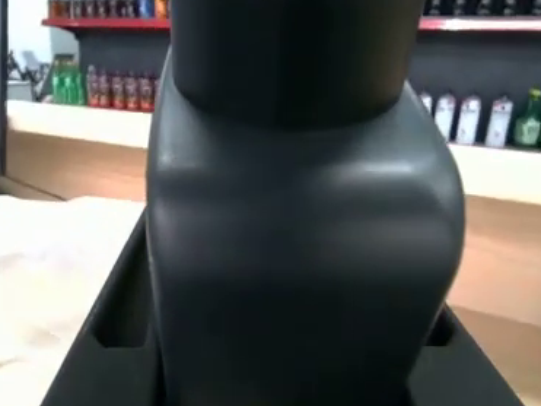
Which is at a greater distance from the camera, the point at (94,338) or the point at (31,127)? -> The point at (31,127).
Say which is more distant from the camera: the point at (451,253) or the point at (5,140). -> The point at (5,140).
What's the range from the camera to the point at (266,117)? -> 2.3 in.
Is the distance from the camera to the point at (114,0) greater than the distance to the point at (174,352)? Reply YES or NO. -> YES.
